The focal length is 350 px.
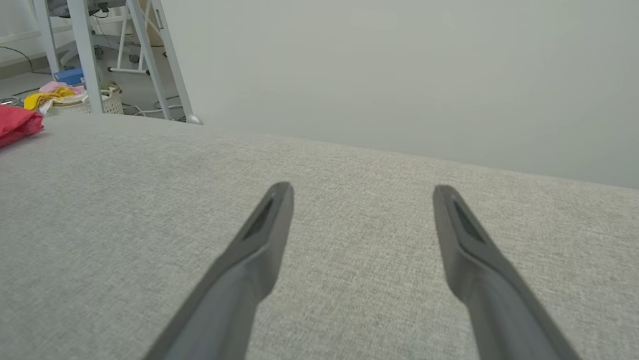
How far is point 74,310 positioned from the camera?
17.9 cm

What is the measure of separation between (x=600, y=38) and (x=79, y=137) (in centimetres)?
57.9

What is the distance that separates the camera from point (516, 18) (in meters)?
0.383

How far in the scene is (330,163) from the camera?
0.968 feet

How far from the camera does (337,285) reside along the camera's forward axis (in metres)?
0.174

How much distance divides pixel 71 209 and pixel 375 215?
21.1 centimetres

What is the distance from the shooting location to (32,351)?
0.532 feet

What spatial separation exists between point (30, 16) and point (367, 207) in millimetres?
3331

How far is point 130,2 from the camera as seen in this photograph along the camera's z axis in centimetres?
126.6

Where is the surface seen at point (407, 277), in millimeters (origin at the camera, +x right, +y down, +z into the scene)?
(44, 49, 174)

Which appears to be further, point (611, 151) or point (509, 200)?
point (611, 151)

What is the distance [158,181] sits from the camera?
0.927 feet

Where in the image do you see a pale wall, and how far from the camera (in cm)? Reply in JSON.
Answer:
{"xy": [465, 33], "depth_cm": 41.9}

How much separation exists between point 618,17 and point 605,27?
0.047 feet

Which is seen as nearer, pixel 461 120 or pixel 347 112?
pixel 461 120

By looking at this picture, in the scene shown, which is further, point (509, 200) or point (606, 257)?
point (509, 200)

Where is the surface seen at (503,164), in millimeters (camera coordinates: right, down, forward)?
(262, -21, 481)

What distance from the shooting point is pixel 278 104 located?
25.14 inches
